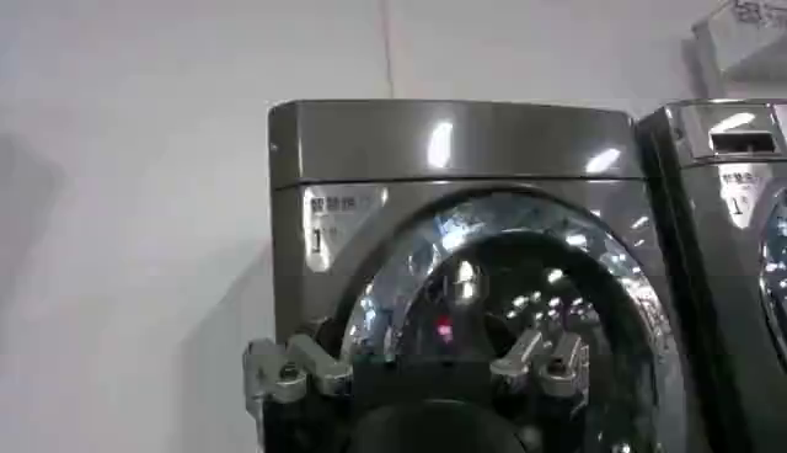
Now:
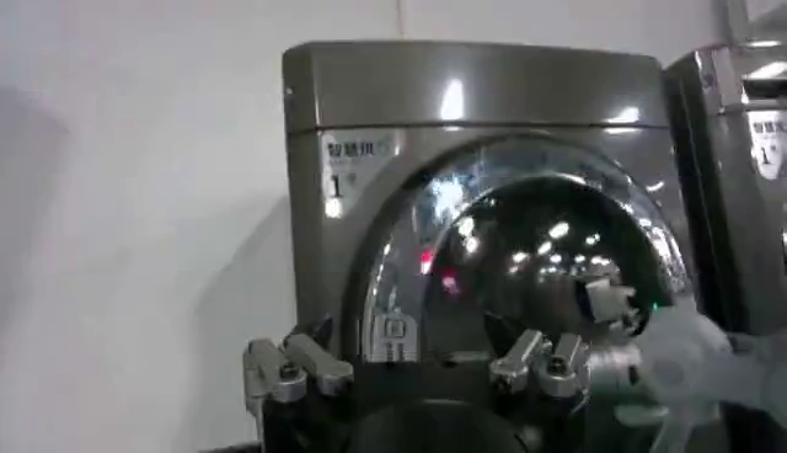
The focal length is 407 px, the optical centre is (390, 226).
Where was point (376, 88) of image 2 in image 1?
[360, 144]
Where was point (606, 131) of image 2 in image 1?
[583, 182]
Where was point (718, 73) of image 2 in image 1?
[688, 126]
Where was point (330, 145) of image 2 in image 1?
[313, 201]
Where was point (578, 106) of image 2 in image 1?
[555, 160]
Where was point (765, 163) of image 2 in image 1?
[737, 213]
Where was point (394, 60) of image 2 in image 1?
[377, 118]
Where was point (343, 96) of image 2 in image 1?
[328, 153]
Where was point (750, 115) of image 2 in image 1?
[720, 167]
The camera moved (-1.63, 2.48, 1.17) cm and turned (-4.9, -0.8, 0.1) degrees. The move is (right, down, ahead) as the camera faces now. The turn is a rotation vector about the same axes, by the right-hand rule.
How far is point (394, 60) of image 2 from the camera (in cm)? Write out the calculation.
In image 1: (377, 118)
Lens distortion: small
With the camera's turn undone = (377, 118) rotated by (4.9, 0.8, -0.1) degrees = (382, 80)
Parallax in y = 80 - 60 = 20 px
Pixels from centre = 80 - 226 = -146 px
Depth = (focal length * move down - pixels from centre * move ahead) / parallax = (407 * 2.48 - (-146) * 1.17) / 20 = (1009.36 - (-170.82)) / 20 = 1180.18 / 20 = 59.0 cm
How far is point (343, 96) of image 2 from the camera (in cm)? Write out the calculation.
In image 1: (328, 153)
Lens distortion: small
With the camera's turn undone = (328, 153) rotated by (4.9, 0.8, -0.1) degrees = (333, 117)
Parallax in y = 117 - 96 = 21 px
Pixels from centre = 117 - 226 = -109 px
Depth = (focal length * move down - pixels from centre * move ahead) / parallax = (407 * 2.48 - (-109) * 1.17) / 21 = (1009.36 - (-127.53)) / 21 = 1136.89 / 21 = 54.1 cm
